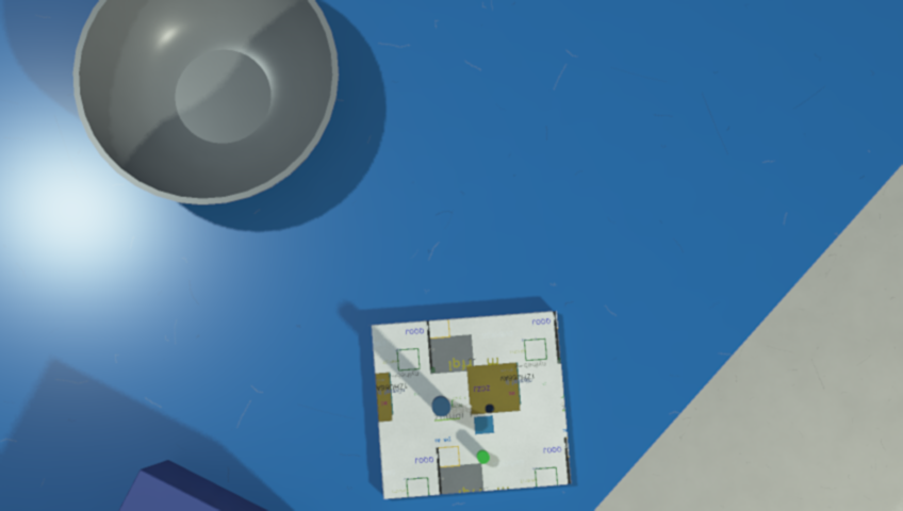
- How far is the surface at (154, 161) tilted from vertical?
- roughly 39 deg
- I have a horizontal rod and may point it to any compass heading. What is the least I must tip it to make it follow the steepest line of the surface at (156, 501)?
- roughly 0 deg
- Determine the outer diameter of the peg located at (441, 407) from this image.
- roughly 1 centimetre
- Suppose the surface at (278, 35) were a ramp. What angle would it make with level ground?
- roughly 42 deg
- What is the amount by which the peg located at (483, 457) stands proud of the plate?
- roughly 1 centimetre
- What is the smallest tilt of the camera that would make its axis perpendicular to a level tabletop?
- roughly 6 deg
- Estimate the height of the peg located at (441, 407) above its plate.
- roughly 4 centimetres
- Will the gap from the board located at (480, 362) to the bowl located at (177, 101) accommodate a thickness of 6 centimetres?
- yes
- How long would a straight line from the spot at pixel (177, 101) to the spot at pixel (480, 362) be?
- roughly 22 centimetres
